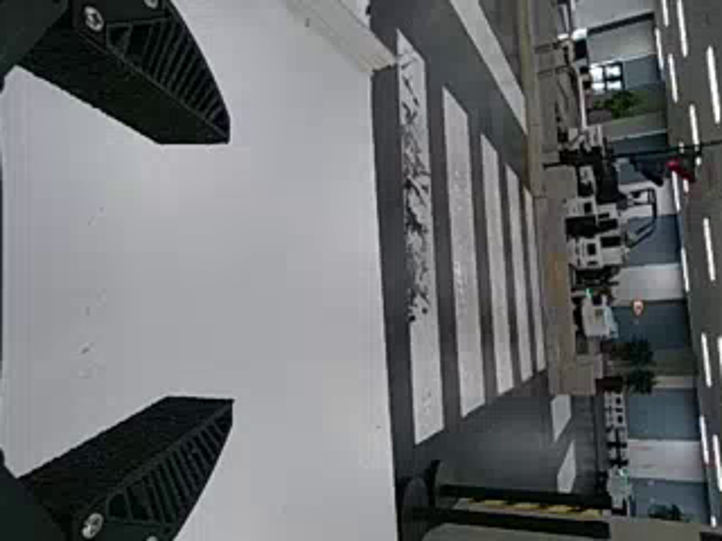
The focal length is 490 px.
The camera sees the surface at column 477, row 68 at a depth of 168 inches.
The camera sees the surface at column 55, row 154 at a depth of 12 inches.
The camera sees the surface at column 154, row 161 at a depth of 14 inches.
The camera sees the surface at column 238, row 28 at a depth of 18 inches.
